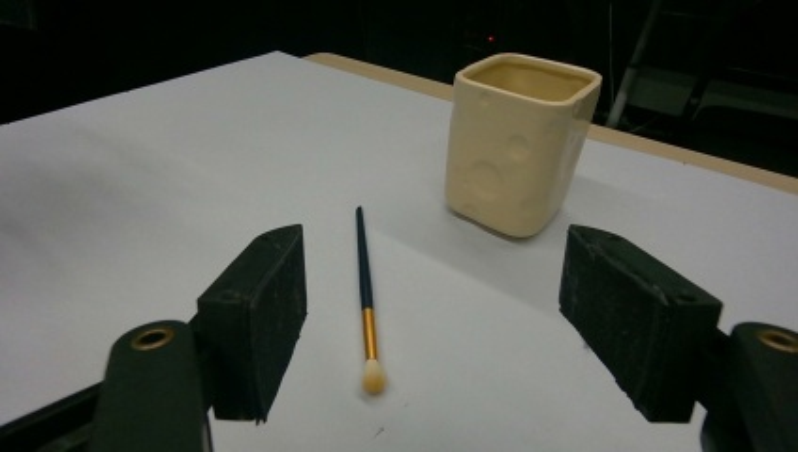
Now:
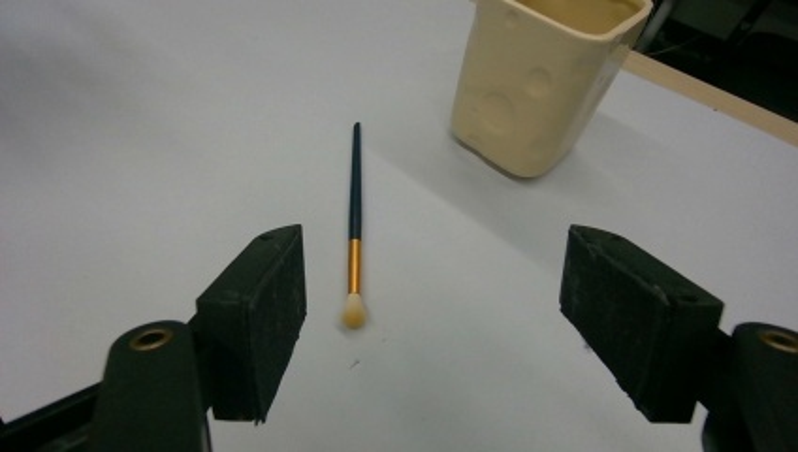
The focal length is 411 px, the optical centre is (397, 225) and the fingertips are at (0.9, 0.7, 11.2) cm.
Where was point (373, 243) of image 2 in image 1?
[385, 312]
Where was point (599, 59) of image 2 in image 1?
[566, 121]
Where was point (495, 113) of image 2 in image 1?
[484, 181]
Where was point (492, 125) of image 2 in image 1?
[483, 192]
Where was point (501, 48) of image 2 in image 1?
[480, 123]
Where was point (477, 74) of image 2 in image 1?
[463, 149]
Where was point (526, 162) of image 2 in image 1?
[519, 221]
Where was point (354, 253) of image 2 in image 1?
[368, 322]
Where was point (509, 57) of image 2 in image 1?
[488, 130]
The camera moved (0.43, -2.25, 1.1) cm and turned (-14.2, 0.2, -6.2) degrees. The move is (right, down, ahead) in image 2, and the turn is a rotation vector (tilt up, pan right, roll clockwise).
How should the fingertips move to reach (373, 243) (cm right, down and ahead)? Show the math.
Same point in image 1: (385, 312)
Lens distortion: small
Without the rotation = (385, 312) rotated by (14.2, -0.2, 6.2) degrees = (380, 207)
Parallax in y = 207 − 243 = -36 px
Pixels from centre = 207 − 225 = -18 px
Depth = (focal length × move down − pixels from centre × move ahead) / parallax = (411 × (-2.25) − (-18) × 1.1) / (-36) = (-924.75 − (-19.8)) / (-36) = -904.95 / (-36) = 25.1 cm
Right of the camera = (x − centre x) × depth / focal length = (373 − 397) × 25.1 / 411 = -1.5 cm
Down from the camera = (y − centre y) × depth / focal length = (243 − 225) × 25.1 / 411 = 1.1 cm
Offset = (right, down, depth) − fingertips = (-1.5, 1.1, 25.1) − (0.9, 0.7, 11.2) = (-2.4, 0.4, 13.9) cm
Between the fingers? no
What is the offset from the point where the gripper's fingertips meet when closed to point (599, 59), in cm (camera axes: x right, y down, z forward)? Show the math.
Same point in image 1: (566, 121)
Lens distortion: small
Without the rotation = (566, 121) rotated by (14.2, -0.2, 6.2) degrees = (597, 25)
Parallax in y = 25 − 59 = -34 px
Pixels from centre = 25 − 225 = -200 px
Depth = (focal length × move down − pixels from centre × move ahead) / parallax = (411 × (-2.25) − (-200) × 1.1) / (-34) = (-924.75 − (-220)) / (-34) = -704.75 / (-34) = 20.7 cm
Right of the camera = (x − centre x) × depth / focal length = (599 − 397) × 20.7 / 411 = 10.2 cm
Down from the camera = (y − centre y) × depth / focal length = (59 − 225) × 20.7 / 411 = -8.4 cm
Offset = (right, down, depth) − fingertips = (10.2, -8.4, 20.7) − (0.9, 0.7, 11.2) = (9.3, -9.1, 9.5) cm
Between the fingers? no
